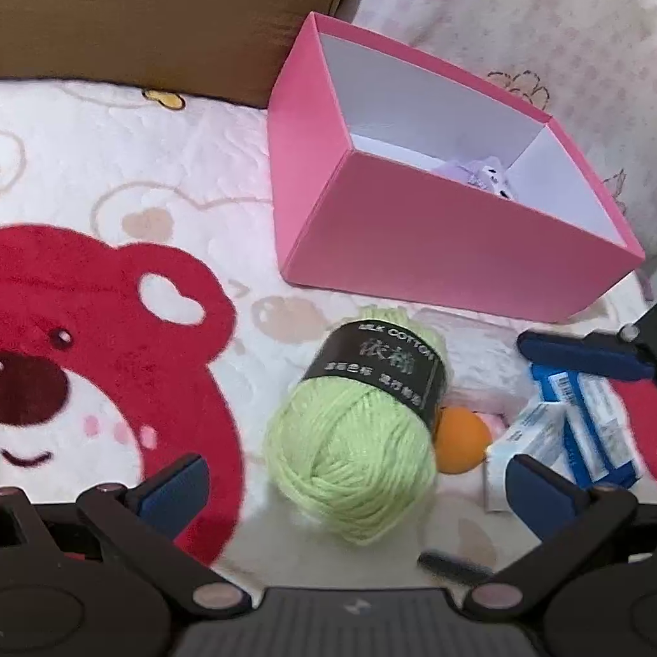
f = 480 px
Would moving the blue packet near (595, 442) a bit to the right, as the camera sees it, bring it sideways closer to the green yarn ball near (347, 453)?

no

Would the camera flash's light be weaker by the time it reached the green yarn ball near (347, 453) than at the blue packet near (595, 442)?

no

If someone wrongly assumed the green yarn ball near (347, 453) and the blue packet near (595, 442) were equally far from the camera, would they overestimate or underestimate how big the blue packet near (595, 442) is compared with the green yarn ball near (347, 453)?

underestimate

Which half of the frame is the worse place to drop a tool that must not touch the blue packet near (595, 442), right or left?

right

